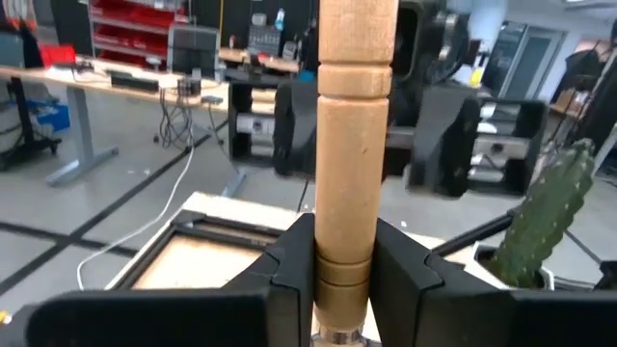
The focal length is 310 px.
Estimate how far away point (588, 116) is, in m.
0.51
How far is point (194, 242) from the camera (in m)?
0.68
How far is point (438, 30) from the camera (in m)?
0.18
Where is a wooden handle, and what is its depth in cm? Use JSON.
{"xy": [357, 20], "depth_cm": 6.5}
